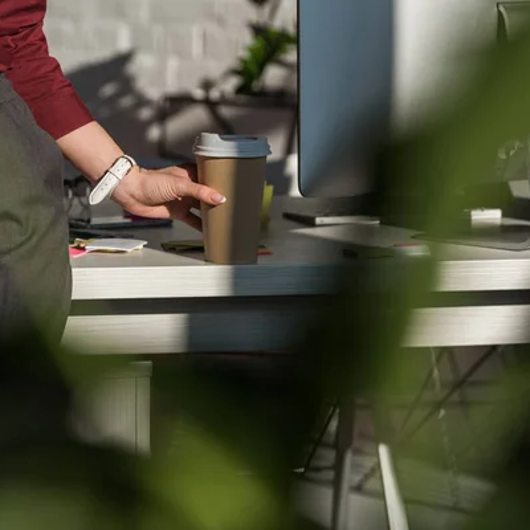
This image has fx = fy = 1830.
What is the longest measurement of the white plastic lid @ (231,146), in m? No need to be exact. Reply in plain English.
The longest visible dimension of the white plastic lid @ (231,146) is 0.09 metres.
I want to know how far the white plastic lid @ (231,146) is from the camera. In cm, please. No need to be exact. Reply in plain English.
The camera sees the white plastic lid @ (231,146) at a depth of 211 centimetres.
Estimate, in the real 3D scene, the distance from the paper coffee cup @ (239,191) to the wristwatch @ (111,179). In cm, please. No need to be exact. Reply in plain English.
In the real scene, the paper coffee cup @ (239,191) and the wristwatch @ (111,179) are separated by 15 centimetres, point to point.
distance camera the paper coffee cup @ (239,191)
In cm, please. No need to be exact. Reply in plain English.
The depth of the paper coffee cup @ (239,191) is 213 centimetres.
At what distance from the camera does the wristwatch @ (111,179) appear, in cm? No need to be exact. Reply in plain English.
Seen from the camera, the wristwatch @ (111,179) lies at a depth of 214 centimetres.
